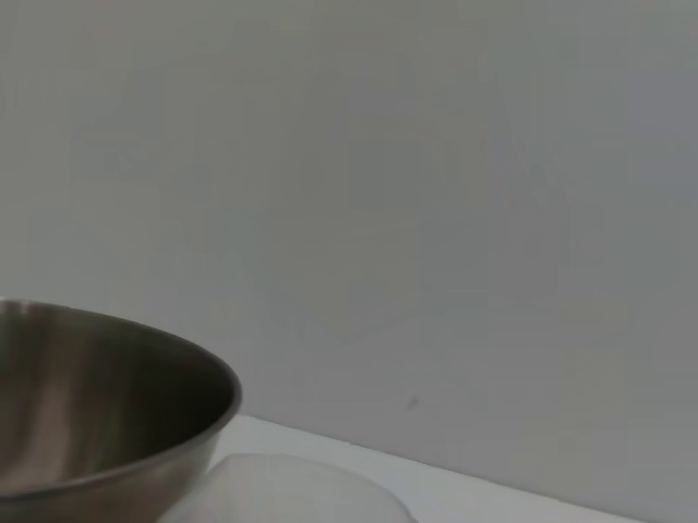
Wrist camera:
the spot at pixel (208, 314) z-depth (cm): 49.3
the spot at pixel (69, 38) z-depth (cm): 48.9
the spot at pixel (165, 412) z-depth (cm): 31.0
the spot at pixel (543, 82) z-depth (cm): 39.8
